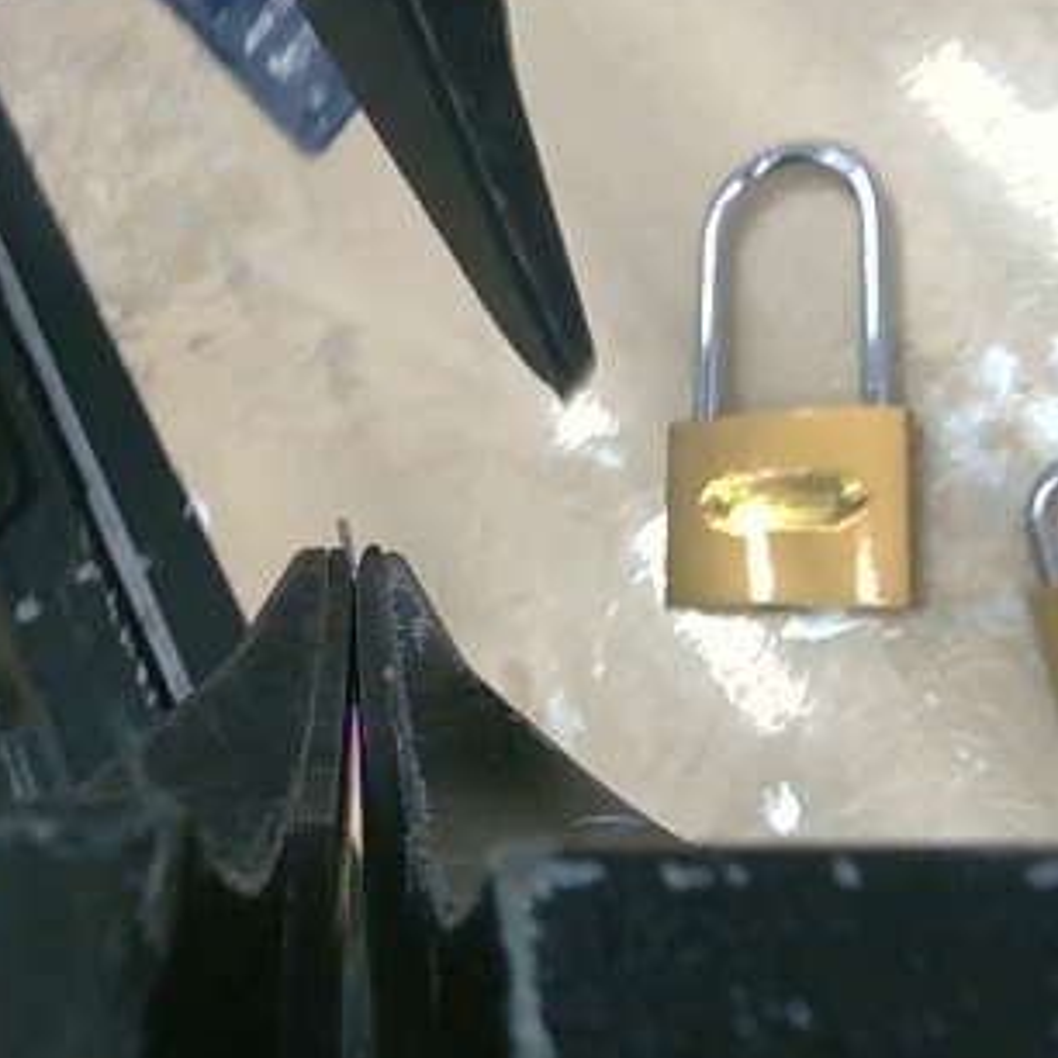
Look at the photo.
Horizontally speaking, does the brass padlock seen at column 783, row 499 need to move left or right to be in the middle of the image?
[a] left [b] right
a

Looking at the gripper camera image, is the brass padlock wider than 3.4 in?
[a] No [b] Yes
a

